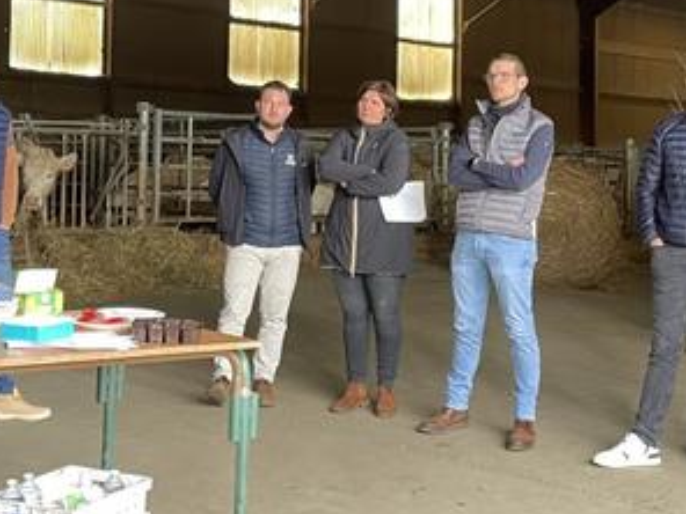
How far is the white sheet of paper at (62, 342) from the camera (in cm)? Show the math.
Endpoints: (2, 338), (133, 341)
True span ≈ 37.4 cm
Apparent span = sqrt((133 - 2)^2 + (341 - 338)^2) = 131 px
Focal length ≈ 1350 px
Distance from the camera = focal length * true span / apparent span = 1350 * 37.4 / 131 = 385.4 cm
